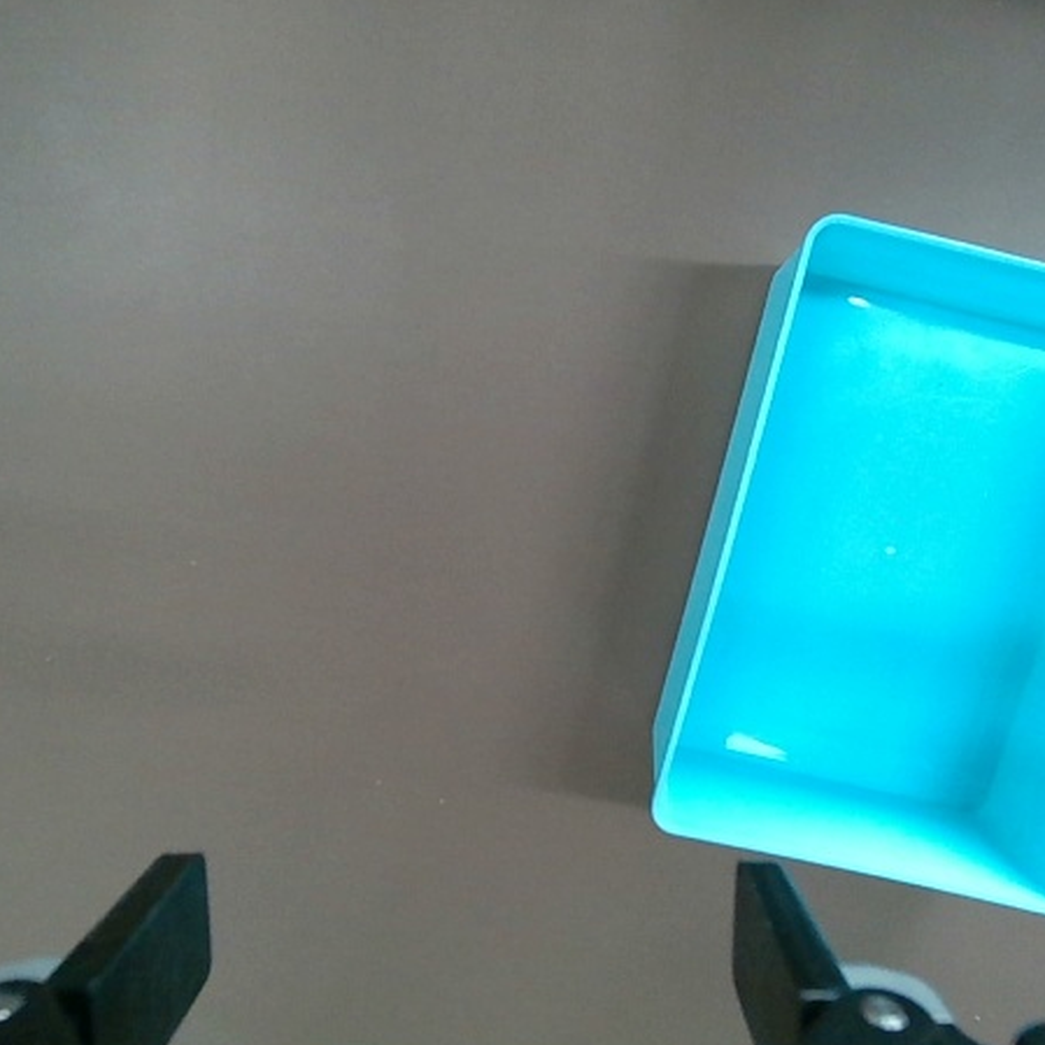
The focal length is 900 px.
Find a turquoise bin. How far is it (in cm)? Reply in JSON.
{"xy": [990, 457], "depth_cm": 53.6}
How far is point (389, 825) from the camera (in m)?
0.587
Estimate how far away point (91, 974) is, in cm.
11.4
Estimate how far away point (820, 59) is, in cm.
49.4
